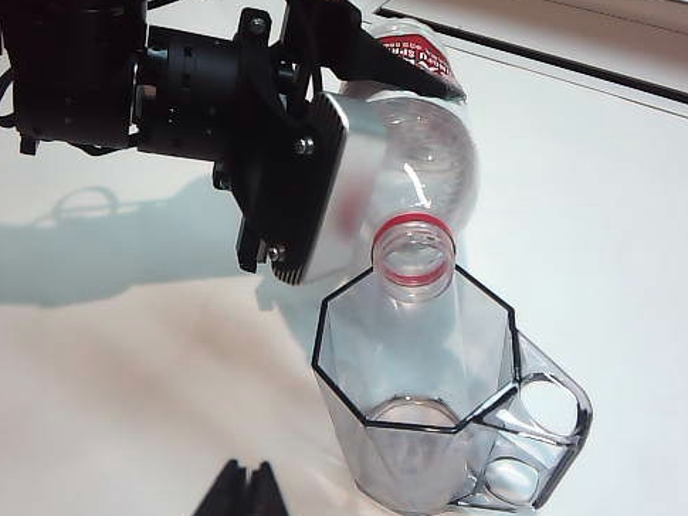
The spot at 684,207 is less than 0.6 m from camera, true? (yes/no)

yes

Which one is farther, camera-wise: the spot at 97,38 or the spot at 657,34?

the spot at 657,34

Find the distance between the spot at 589,29 and the camera. Use meters.

0.57 m

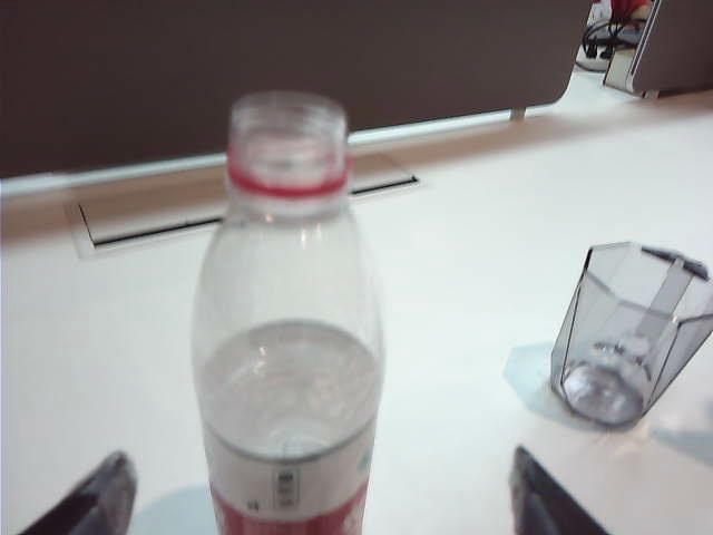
The spot at 497,509 is less than 0.71 m from camera, true? (yes/no)

yes

Find the distance between the spot at 95,118 and the camera. Use meters.

0.54 m

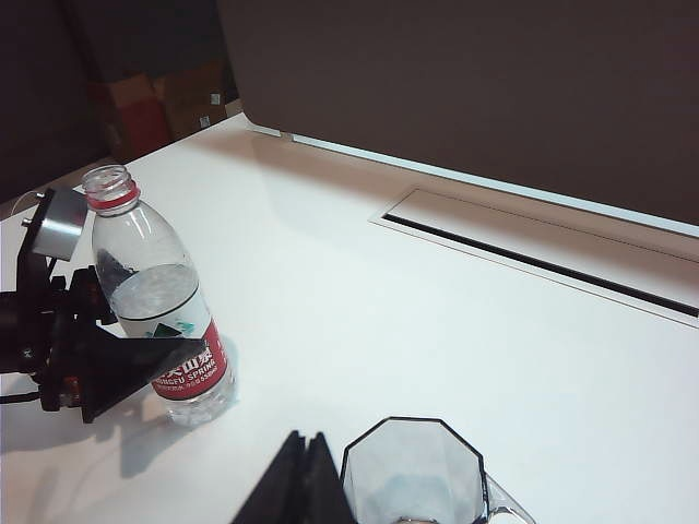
The spot at 89,491 is less than 0.17 m from camera, true? (yes/no)

no

Find the distance between the spot at 593,317 and the camera. Use meters.

0.50 m

